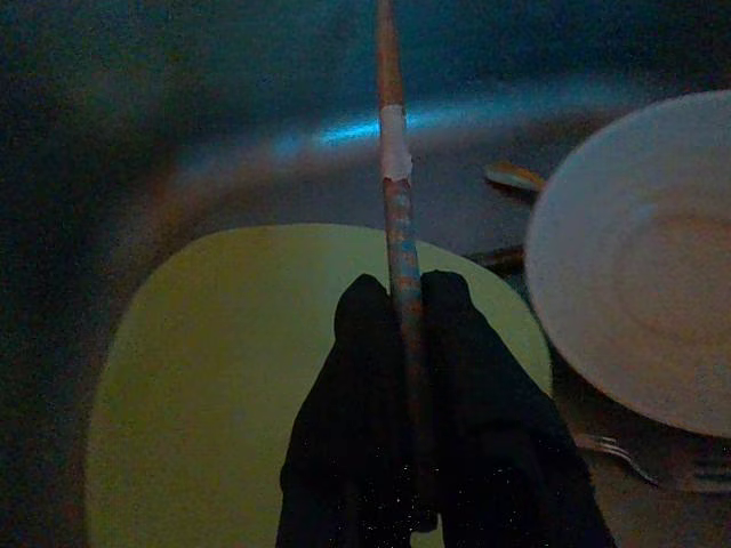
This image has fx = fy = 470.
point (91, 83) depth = 0.233 meters.
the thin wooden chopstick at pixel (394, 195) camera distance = 0.107 meters.
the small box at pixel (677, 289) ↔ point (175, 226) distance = No small box in this image.
